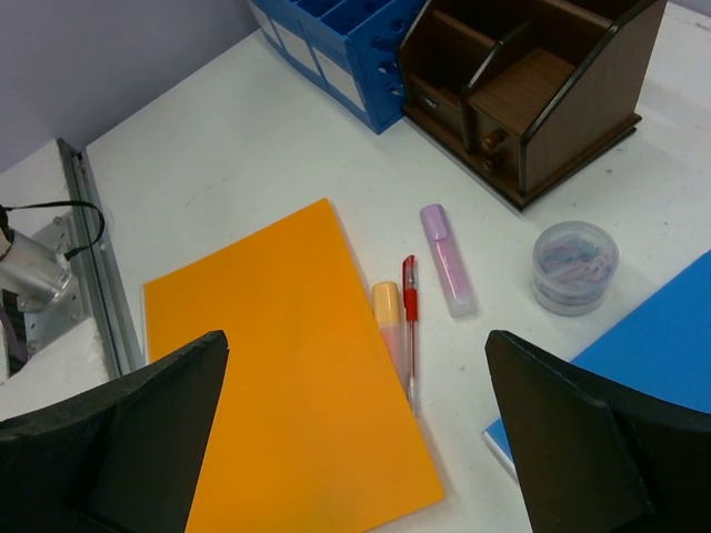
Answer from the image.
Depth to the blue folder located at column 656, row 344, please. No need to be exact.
around 32 cm
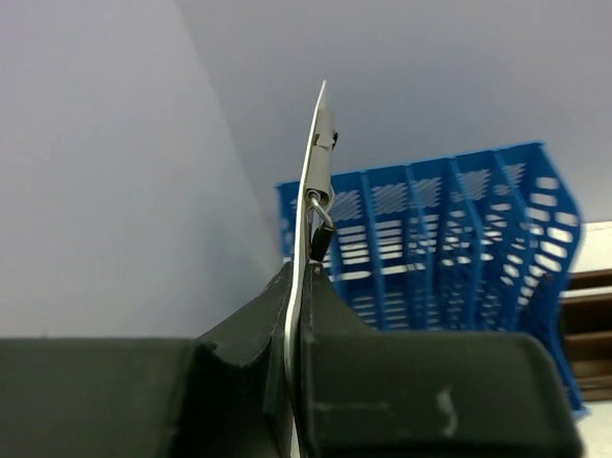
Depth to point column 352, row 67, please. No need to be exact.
around 49 cm
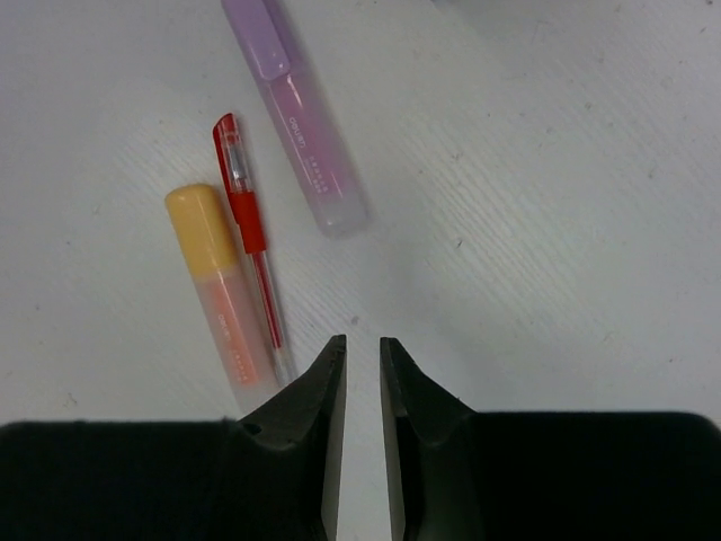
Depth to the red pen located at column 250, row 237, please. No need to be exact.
around 21 cm
